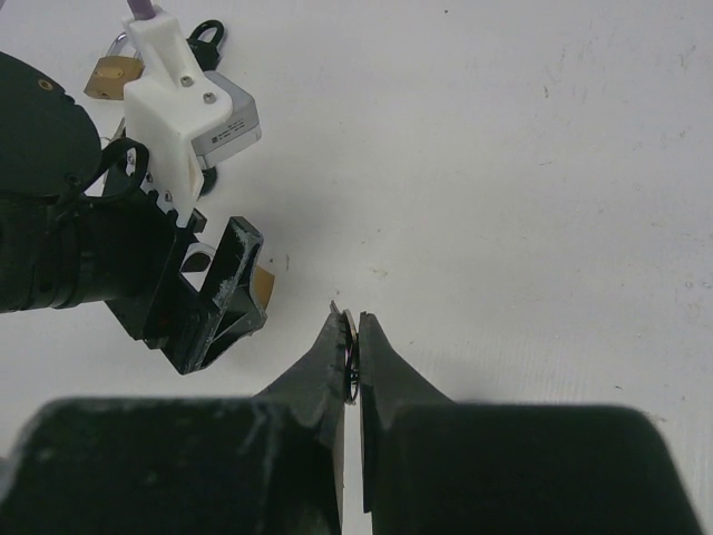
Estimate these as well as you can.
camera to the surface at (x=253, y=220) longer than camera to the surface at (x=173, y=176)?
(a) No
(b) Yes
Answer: b
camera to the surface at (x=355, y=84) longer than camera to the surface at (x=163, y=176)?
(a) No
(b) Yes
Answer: b
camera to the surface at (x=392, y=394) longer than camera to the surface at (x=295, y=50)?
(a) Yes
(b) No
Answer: b
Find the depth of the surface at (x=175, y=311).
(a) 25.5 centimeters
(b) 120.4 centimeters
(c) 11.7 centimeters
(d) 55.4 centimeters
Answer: a
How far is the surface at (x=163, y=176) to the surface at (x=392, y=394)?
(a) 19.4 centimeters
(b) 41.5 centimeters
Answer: a
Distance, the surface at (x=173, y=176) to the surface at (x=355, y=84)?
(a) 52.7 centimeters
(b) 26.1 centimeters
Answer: b
